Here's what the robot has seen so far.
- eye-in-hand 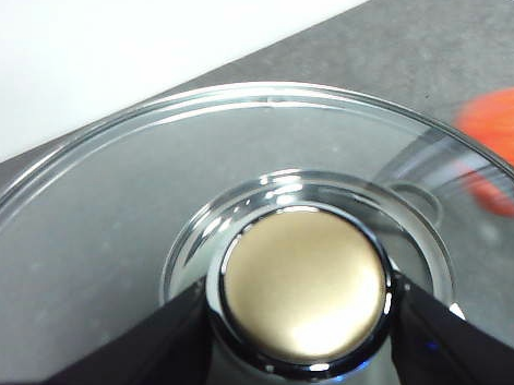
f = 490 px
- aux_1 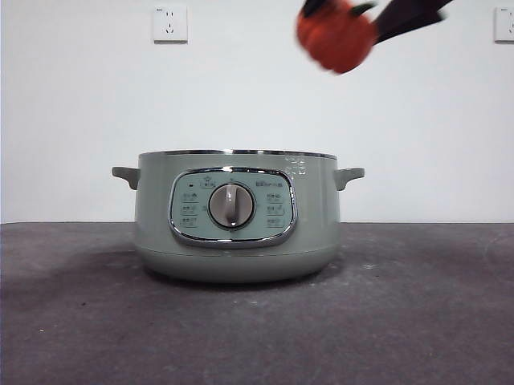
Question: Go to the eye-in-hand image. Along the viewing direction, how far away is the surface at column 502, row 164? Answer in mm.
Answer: About 208 mm

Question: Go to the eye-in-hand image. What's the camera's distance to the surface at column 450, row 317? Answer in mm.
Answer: About 100 mm

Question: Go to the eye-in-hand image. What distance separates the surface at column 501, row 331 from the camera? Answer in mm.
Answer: About 456 mm

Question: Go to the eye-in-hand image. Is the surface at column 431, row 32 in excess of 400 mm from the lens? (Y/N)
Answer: Y

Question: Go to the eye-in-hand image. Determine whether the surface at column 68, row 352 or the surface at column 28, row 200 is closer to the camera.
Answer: The surface at column 28, row 200

